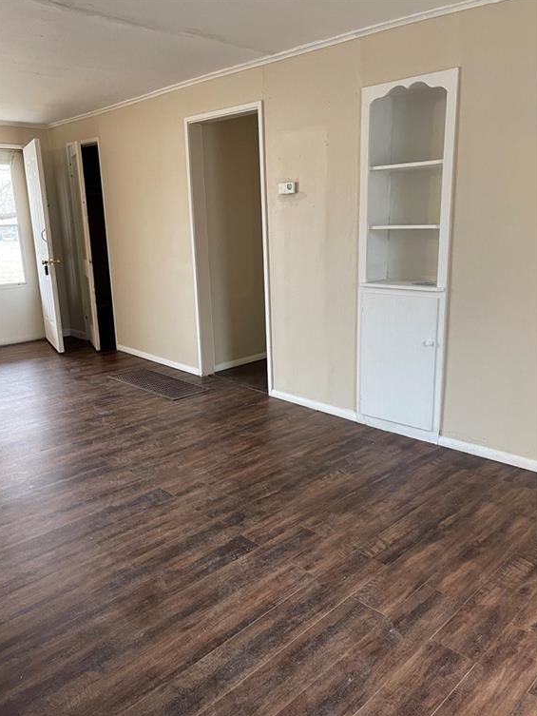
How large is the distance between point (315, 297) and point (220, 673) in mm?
2657

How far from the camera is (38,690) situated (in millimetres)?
1768

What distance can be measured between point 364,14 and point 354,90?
47 cm

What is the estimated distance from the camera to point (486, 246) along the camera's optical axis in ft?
9.94

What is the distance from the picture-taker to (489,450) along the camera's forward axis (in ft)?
10.7

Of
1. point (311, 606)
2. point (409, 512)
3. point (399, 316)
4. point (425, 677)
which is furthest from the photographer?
point (399, 316)

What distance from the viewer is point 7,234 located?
21.3 feet

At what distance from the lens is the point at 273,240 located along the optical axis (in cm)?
416

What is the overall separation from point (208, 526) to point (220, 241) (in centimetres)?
303

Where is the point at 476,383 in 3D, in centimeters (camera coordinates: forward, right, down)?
(322, 121, 15)

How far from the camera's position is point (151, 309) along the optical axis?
18.4 feet

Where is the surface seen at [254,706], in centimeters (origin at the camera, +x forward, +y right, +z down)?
(169, -4, 107)

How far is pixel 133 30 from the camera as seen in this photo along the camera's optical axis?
10.3 feet

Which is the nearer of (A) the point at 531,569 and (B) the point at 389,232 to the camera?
(A) the point at 531,569

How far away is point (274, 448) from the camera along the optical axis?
3527mm

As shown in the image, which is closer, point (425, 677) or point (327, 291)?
point (425, 677)

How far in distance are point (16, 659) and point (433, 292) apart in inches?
107

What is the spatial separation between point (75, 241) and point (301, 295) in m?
3.76

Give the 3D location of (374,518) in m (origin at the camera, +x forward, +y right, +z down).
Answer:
(2.69, 0.52, 0.78)

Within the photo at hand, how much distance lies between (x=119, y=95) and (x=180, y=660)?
457 centimetres

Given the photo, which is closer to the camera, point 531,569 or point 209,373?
point 531,569

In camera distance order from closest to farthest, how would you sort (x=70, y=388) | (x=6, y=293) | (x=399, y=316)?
(x=399, y=316)
(x=70, y=388)
(x=6, y=293)

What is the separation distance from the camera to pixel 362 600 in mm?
2132
